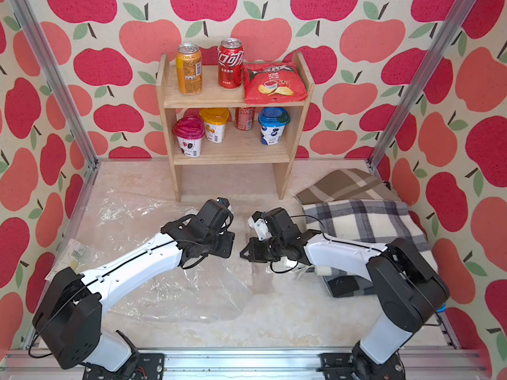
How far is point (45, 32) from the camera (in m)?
0.878
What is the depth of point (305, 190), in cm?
112.1
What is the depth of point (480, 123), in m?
0.762
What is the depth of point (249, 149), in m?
0.980
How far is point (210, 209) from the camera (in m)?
0.644
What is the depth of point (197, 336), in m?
0.808
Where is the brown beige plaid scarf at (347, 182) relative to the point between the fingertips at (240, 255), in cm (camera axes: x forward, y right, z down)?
18.6, 41.3, -22.7
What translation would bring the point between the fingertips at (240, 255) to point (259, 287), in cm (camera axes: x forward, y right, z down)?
-1.3, 5.6, 9.5
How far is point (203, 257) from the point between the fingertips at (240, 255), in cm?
21.4
